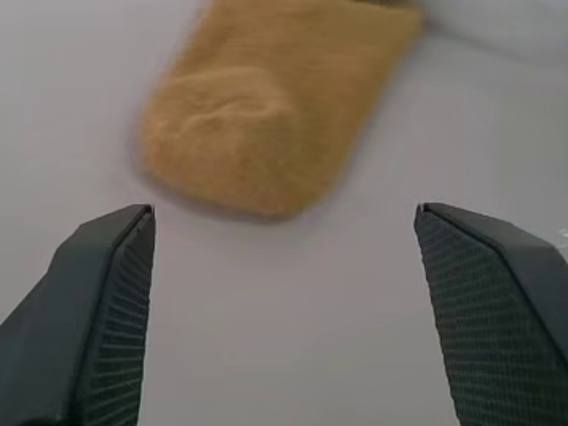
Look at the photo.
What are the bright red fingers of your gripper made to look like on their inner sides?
They're dark grey, not red, with ridged inner sides.

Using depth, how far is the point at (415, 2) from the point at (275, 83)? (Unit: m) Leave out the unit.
0.108

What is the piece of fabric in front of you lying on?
The mustard-coloured fabric is lying on a pale, smooth surface.

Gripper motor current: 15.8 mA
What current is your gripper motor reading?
15.8 mA

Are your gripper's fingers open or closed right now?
My gripper's fingers are open, with a wide gap between them.

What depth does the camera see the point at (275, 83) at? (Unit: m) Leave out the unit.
0.218

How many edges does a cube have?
Twelve edges

